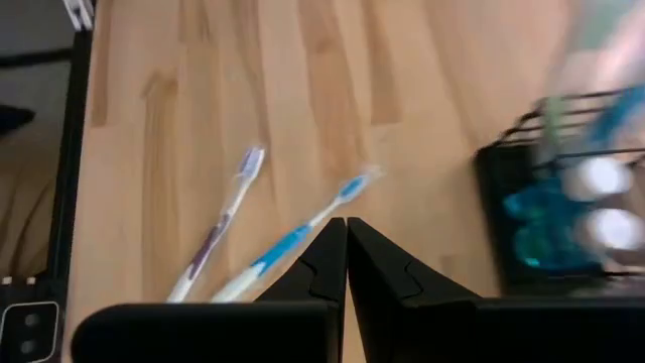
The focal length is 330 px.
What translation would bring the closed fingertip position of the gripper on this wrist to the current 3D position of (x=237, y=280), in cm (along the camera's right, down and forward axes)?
(-8.0, 6.6, 16.3)

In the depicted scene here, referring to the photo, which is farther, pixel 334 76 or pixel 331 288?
pixel 334 76

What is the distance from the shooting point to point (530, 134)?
0.986ft

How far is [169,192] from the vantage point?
0.302m

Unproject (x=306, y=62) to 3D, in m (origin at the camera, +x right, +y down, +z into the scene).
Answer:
(-0.014, -0.120, 0.338)

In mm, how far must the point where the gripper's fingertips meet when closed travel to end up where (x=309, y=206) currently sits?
186

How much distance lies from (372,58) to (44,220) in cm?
34.6

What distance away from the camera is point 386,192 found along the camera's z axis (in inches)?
11.63

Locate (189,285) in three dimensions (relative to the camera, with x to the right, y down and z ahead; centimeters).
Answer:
(-10.9, 9.0, 27.4)

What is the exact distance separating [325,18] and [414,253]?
0.846 ft

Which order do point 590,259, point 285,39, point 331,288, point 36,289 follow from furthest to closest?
point 285,39, point 36,289, point 590,259, point 331,288

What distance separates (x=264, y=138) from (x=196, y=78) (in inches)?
3.99

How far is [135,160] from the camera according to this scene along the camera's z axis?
0.312 m

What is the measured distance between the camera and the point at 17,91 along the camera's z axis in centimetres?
34.0

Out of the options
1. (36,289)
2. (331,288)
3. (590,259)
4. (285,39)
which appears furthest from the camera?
(285,39)

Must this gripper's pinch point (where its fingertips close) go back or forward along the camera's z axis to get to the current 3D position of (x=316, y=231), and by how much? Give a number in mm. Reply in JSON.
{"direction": "forward", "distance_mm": 177}

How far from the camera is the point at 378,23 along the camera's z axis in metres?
0.349

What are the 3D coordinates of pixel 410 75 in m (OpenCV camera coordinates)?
(0.090, -0.104, 0.330)

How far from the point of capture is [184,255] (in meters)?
0.284

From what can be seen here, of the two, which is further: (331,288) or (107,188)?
(107,188)

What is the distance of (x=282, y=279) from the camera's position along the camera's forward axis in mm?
66

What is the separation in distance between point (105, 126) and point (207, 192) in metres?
0.130

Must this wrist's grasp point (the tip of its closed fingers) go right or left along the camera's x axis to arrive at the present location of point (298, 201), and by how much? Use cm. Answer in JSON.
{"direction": "left", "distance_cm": 3.0}

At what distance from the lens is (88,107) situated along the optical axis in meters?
0.331

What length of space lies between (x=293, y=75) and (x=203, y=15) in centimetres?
12.9

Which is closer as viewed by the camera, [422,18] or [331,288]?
[331,288]

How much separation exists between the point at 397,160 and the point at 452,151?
51 millimetres
